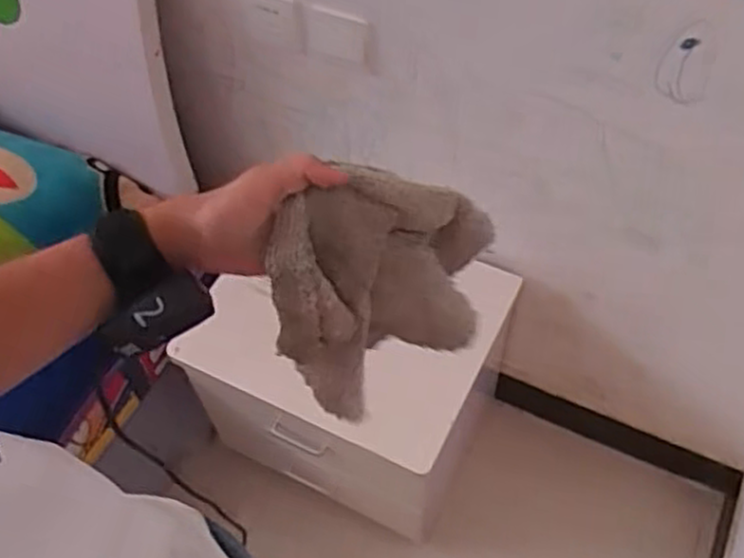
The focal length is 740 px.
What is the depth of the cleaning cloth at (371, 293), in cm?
54.0
